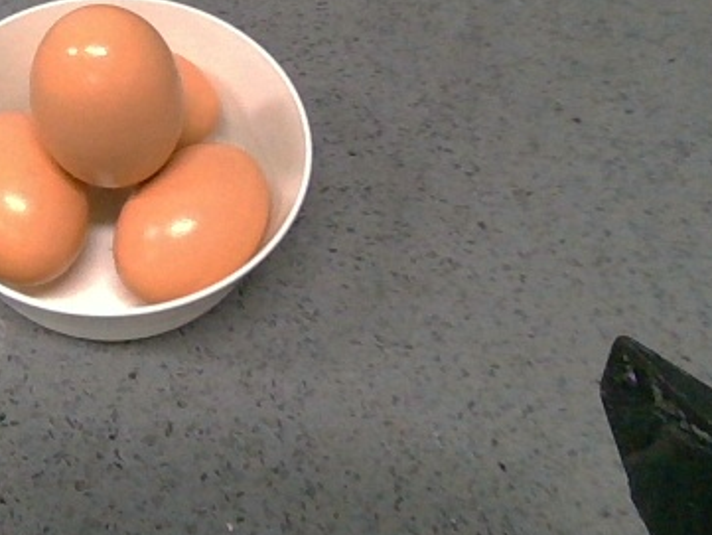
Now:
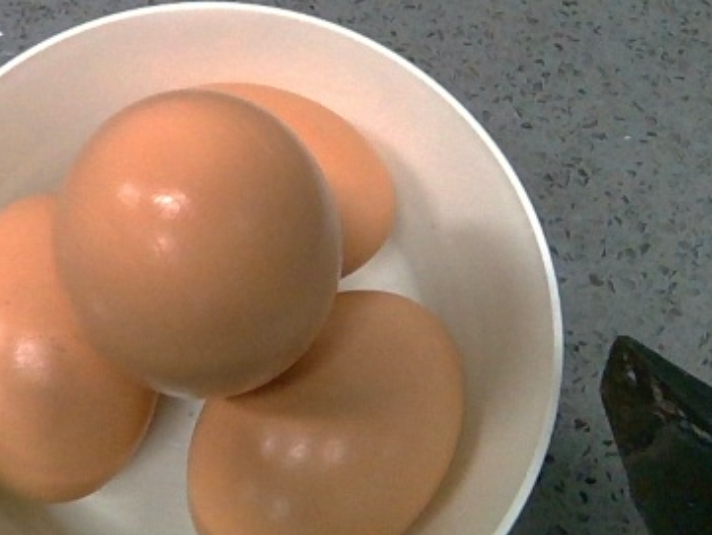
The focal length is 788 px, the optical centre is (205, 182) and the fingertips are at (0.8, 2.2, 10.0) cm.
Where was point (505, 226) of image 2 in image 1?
[281, 101]
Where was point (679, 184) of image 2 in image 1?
[396, 97]
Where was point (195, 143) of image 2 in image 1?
[107, 26]
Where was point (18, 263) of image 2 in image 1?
[0, 138]
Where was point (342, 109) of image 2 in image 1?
[183, 54]
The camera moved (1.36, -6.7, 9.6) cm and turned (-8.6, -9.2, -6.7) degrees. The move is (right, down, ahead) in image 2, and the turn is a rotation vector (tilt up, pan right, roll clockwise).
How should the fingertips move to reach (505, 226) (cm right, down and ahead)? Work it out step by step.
Match in image 1: (281, 101)
Lens distortion: small
With the camera's turn undone = (281, 101) rotated by (8.6, 9.2, 6.7) degrees = (432, -8)
Shift in y = -8 - 226 = -234 px
Pixels from centre = -8 - 182 = -190 px
Depth = (focal length * move down - pixels from centre * move ahead) / shift = (788 * (-6.7) - (-190) * 9.6) / (-234) = (-5279.6 - (-1824)) / (-234) = -3455.6 / (-234) = 14.8 cm
Right of the camera = (x - centre x) * depth / focal length = (505 - 205) * 14.8 / 788 = 5.6 cm
Down from the camera = (y - centre y) * depth / focal length = (226 - 182) * 14.8 / 788 = 0.8 cm
Offset = (right, down, depth) - fingertips = (5.6, 0.8, 14.8) - (0.8, 2.2, 10.0) = (4.8, -1.4, 4.8) cm
Between the fingers? no
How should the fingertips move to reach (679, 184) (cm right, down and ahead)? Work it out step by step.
Match in image 1: (396, 97)
Lens distortion: small
With the camera's turn undone = (396, 97) rotated by (8.6, 9.2, 6.7) degrees = (561, -1)
Shift in y = -1 - 184 = -185 px
Pixels from centre = -1 - 182 = -183 px
Depth = (focal length * move down - pixels from centre * move ahead) / shift = (788 * (-6.7) - (-183) * 9.6) / (-185) = (-5279.6 - (-1756.8)) / (-185) = -3522.8 / (-185) = 19.0 cm
Right of the camera: about 11.6 cm
Down from the camera: about 0.1 cm
Offset = (right, down, depth) - fingertips = (11.6, 0.1, 19.0) - (0.8, 2.2, 10.0) = (10.8, -2.1, 9.0) cm
Between the fingers? no
